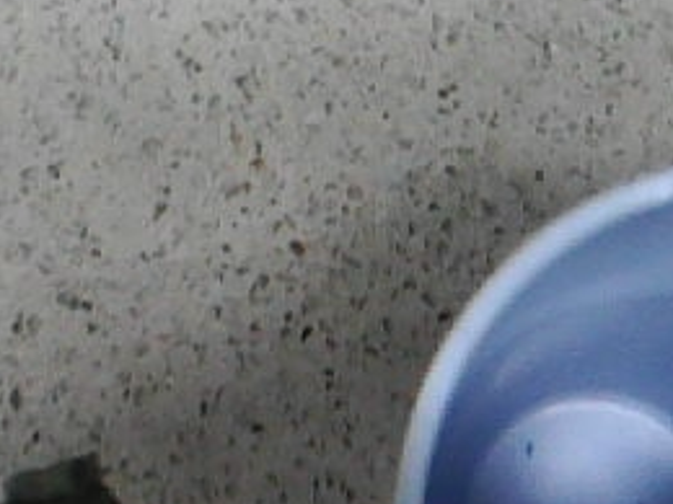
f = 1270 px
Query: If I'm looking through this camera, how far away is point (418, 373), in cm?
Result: Roughly 23.3 cm
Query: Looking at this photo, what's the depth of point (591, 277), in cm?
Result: Roughly 15.6 cm
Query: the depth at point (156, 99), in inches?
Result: Roughly 9.7 in
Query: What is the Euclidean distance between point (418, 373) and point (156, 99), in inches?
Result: Roughly 2.9 in
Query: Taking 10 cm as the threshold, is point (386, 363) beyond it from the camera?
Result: Yes
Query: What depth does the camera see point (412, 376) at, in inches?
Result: Roughly 9.2 in
